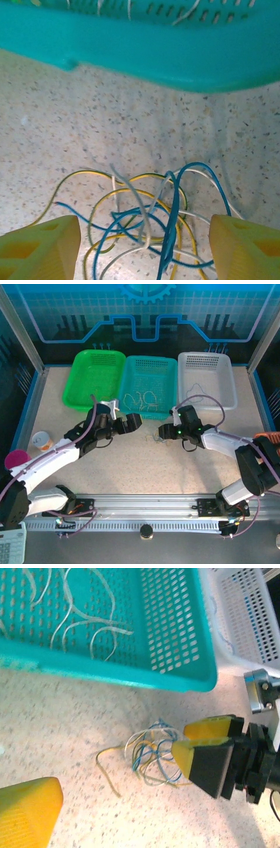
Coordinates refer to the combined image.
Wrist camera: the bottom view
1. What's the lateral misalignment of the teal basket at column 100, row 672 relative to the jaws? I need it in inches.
2.2in left
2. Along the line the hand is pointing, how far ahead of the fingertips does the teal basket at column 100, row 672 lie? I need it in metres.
0.099m
